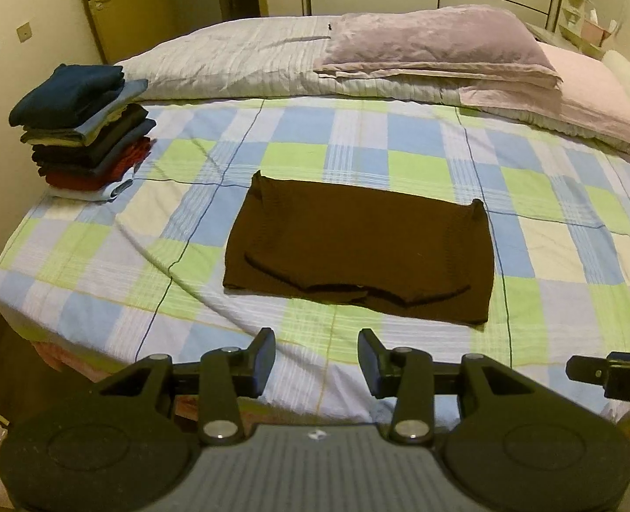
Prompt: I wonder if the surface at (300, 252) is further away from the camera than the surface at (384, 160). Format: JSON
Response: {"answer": false}

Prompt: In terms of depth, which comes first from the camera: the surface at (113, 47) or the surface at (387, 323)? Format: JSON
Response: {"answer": "surface at (387, 323)"}

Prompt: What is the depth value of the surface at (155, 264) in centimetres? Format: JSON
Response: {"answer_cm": 55.6}

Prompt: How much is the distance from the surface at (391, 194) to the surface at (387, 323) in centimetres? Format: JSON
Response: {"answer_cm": 27.4}

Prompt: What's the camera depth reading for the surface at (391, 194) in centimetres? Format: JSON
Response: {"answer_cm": 63.3}

